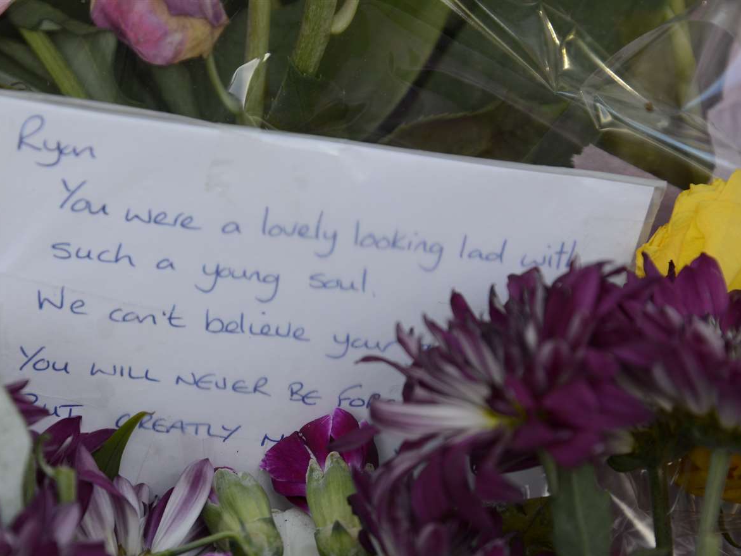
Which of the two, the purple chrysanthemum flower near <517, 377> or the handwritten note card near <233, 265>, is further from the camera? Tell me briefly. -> The handwritten note card is deeper.
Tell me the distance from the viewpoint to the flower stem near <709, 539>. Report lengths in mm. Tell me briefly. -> About 228mm from the camera.
